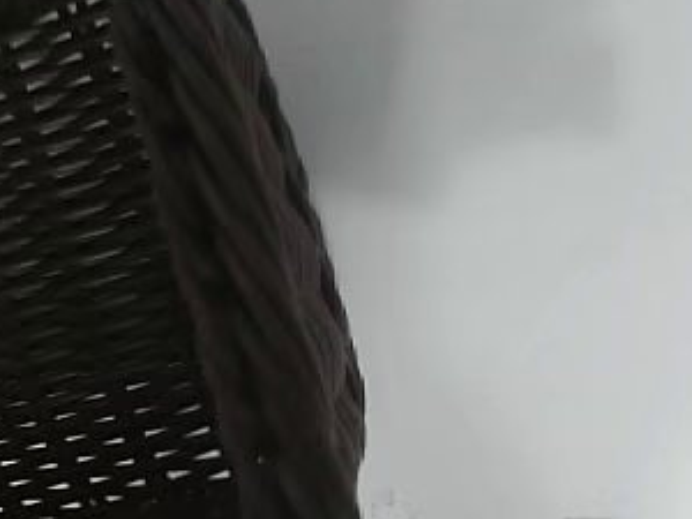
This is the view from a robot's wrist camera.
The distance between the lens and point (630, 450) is 317 millimetres.
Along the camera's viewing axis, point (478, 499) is 326 millimetres out.
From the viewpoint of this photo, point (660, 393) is 313 millimetres away.
